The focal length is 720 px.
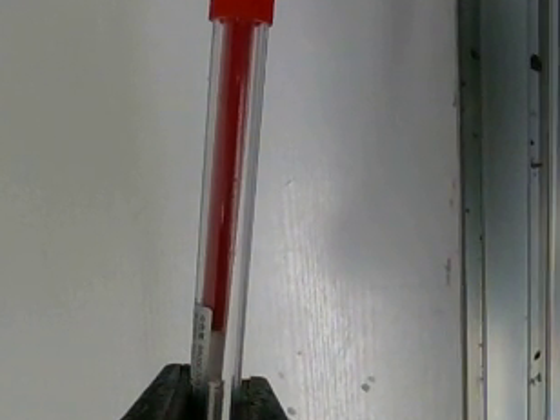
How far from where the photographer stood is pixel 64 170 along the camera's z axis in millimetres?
354

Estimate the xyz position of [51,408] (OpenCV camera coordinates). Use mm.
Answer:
(-122, 105, 366)

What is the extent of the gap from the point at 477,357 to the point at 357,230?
3.24 inches

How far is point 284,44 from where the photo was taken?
333 mm

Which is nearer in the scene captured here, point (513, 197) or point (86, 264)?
point (513, 197)

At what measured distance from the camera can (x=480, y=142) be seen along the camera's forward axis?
329mm

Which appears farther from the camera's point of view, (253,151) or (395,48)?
(395,48)

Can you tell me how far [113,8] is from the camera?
34.3 centimetres

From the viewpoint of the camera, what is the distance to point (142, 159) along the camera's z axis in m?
0.347

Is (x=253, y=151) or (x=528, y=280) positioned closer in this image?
(x=253, y=151)

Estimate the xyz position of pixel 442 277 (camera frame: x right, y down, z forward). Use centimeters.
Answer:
(7.5, 3.1, 33.1)

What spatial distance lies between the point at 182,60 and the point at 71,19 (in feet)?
0.190

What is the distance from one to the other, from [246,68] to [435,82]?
0.728 feet

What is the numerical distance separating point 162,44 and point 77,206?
8.8 cm

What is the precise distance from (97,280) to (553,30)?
240mm

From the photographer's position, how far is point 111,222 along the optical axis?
35.2cm

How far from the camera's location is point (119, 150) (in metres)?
0.349

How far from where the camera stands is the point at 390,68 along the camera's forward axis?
327 mm

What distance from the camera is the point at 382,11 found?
12.83 inches

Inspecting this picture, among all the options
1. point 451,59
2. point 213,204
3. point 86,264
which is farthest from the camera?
point 86,264

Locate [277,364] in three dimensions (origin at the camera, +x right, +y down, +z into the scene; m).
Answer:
(-0.001, 0.076, 0.344)

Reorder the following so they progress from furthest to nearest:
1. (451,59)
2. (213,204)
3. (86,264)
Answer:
1. (86,264)
2. (451,59)
3. (213,204)
